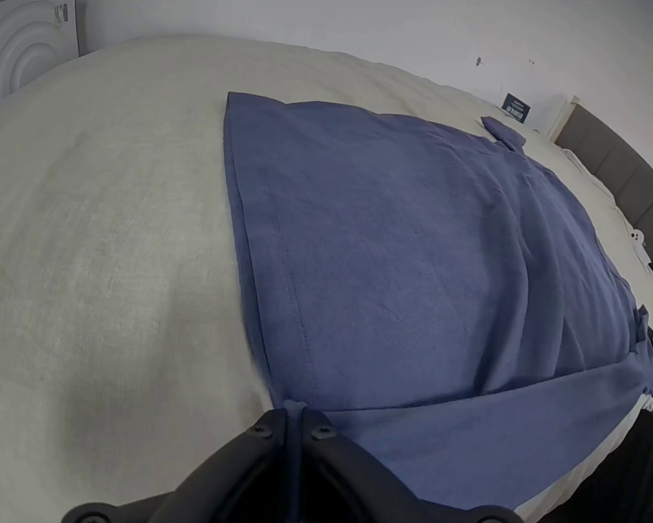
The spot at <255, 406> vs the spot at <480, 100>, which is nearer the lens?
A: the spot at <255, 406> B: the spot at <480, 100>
A
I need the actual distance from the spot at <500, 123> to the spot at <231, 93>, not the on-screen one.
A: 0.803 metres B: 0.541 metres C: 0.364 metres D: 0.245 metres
B
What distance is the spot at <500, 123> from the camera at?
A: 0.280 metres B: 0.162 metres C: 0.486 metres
C
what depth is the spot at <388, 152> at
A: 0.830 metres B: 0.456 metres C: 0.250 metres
C
